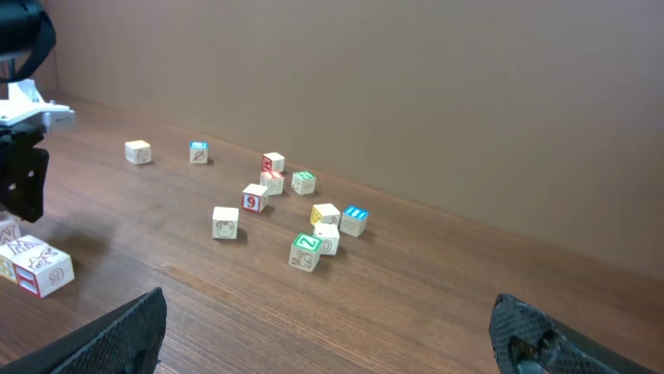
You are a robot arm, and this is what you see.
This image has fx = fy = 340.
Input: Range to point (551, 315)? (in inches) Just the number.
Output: 15.8
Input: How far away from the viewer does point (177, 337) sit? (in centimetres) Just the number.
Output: 28.6
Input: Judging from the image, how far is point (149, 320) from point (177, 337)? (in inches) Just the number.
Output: 9.3
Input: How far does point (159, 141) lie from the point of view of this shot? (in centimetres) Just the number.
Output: 67.1
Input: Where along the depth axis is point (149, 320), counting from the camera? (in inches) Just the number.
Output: 3.4
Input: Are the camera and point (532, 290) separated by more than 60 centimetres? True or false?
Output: false
